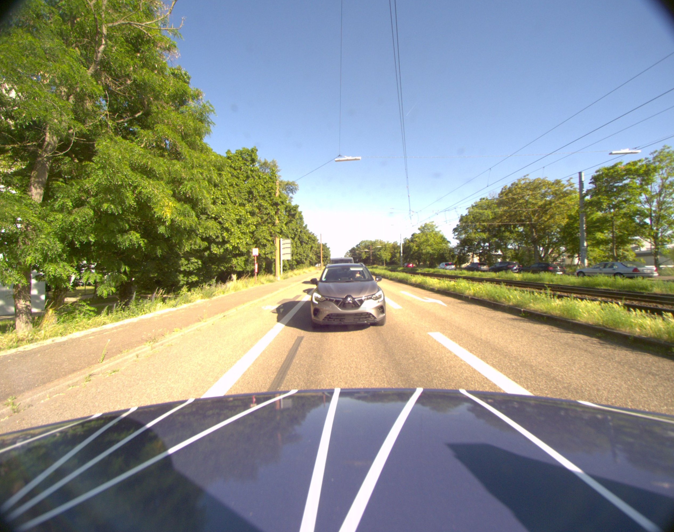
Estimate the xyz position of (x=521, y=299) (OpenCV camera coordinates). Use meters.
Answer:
(5.41, 0.98, 7.08)

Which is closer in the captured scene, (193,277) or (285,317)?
(285,317)

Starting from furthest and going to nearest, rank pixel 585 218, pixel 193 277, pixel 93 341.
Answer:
pixel 585 218
pixel 193 277
pixel 93 341

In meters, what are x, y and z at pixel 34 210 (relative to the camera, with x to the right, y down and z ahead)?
(-7.45, -1.38, 6.04)

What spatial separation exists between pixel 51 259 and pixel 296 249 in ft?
126

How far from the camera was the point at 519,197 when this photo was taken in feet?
107

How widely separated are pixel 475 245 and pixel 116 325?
5857 cm

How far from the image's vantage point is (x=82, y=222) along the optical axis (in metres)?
5.91

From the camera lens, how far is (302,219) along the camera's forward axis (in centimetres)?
4785

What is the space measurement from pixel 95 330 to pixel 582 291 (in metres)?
19.2

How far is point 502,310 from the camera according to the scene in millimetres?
7345

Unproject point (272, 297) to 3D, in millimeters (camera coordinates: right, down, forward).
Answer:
(-3567, 1728, 13430)

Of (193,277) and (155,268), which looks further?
(193,277)

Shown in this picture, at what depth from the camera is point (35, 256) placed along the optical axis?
5647 millimetres

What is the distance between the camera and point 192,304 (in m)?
10.6

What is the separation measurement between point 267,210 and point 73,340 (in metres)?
18.4

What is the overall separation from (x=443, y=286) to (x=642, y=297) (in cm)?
759

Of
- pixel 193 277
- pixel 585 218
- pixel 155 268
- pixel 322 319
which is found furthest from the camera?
pixel 585 218

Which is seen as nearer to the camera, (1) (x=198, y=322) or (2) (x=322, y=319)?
(2) (x=322, y=319)

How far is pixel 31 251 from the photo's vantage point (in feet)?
20.8

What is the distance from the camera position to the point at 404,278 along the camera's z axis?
19.0 metres

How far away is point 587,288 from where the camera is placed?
12517mm

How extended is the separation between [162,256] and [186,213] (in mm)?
3069
